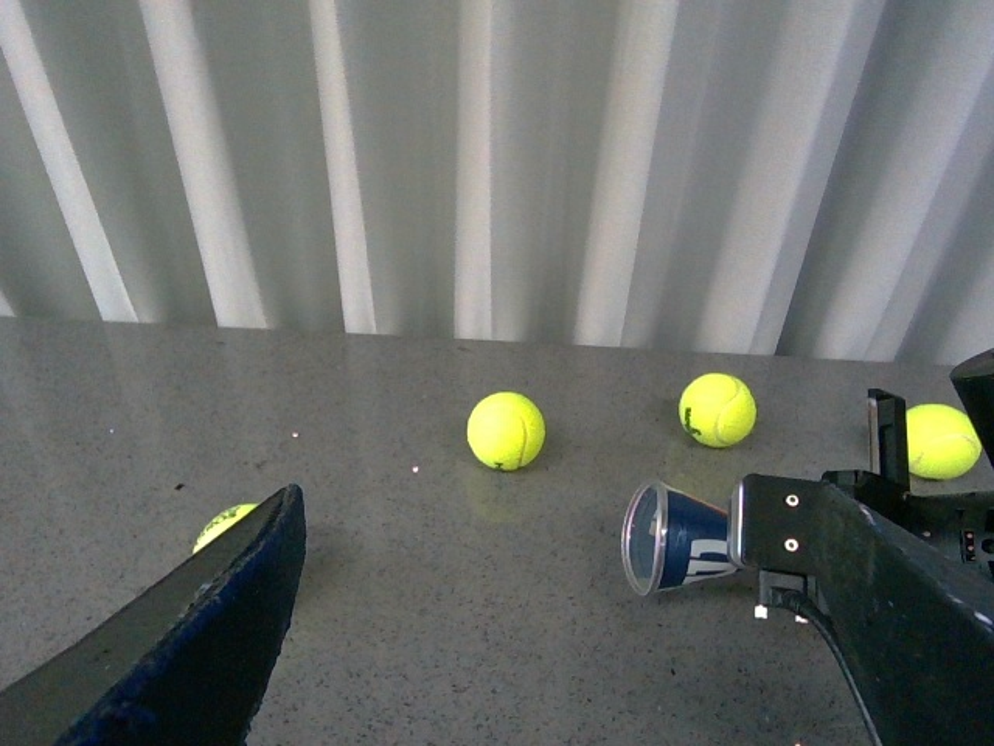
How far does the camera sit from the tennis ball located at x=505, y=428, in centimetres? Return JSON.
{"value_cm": 52.2}
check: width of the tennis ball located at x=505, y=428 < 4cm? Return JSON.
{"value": false}
